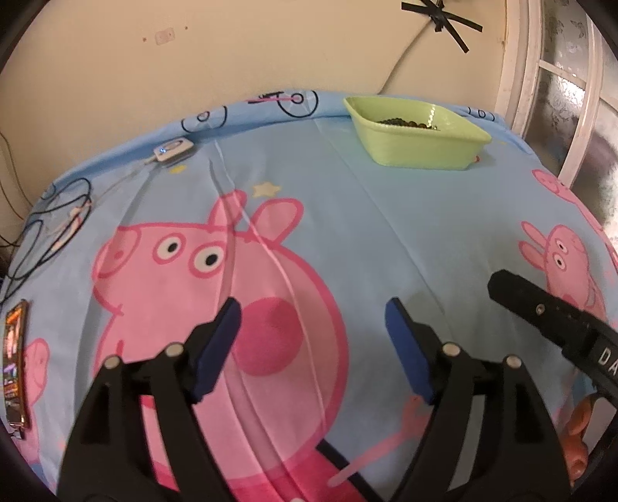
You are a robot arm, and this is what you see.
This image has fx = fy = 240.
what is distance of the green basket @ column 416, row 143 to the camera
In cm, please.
21.5
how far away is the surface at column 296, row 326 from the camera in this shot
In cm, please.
12.9
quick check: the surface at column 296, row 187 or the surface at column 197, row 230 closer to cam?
surface at column 197, row 230
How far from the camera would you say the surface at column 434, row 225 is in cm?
18.0
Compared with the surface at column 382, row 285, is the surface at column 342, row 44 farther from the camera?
yes
